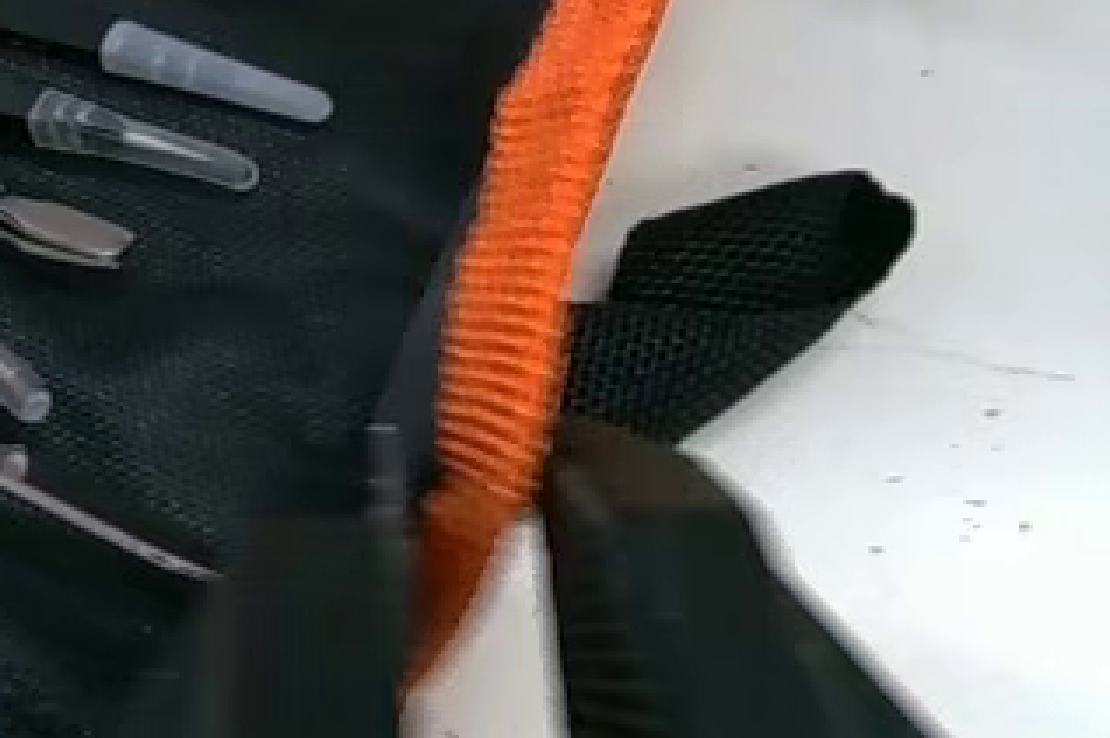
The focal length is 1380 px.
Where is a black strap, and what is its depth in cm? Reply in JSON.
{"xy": [737, 281], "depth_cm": 13.7}
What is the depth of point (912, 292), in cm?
15.1
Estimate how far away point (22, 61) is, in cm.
15.5
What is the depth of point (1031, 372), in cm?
14.6
